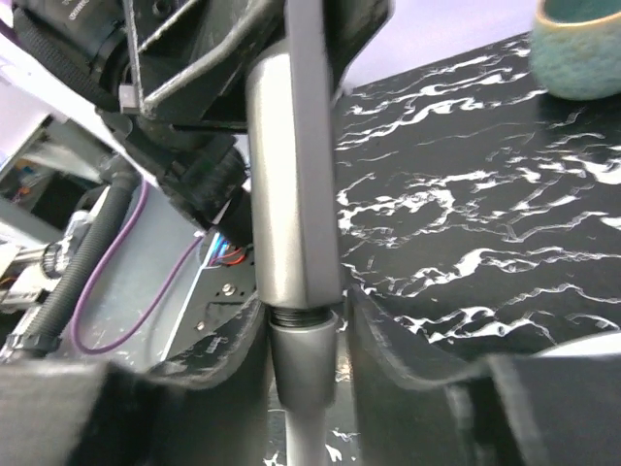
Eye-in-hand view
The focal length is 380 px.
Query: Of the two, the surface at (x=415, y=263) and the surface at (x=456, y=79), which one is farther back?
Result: Measured from the camera, the farther of the surface at (x=415, y=263) and the surface at (x=456, y=79) is the surface at (x=456, y=79).
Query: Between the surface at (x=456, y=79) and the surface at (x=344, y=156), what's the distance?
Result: The distance from the surface at (x=456, y=79) to the surface at (x=344, y=156) is 168 millimeters.
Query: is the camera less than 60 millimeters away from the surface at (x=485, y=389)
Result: Yes
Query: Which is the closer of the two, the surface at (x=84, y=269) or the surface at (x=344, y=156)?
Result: When the surface at (x=84, y=269) and the surface at (x=344, y=156) are compared by distance to the camera, the closer is the surface at (x=344, y=156).
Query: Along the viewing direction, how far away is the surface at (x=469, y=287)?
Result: The distance from the camera to the surface at (x=469, y=287) is 317 millimeters.
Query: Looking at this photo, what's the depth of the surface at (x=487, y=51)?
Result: The surface at (x=487, y=51) appears at a camera distance of 471 millimeters.
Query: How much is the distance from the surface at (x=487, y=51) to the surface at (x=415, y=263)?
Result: As the crow flies, the surface at (x=487, y=51) to the surface at (x=415, y=263) is 306 millimeters.
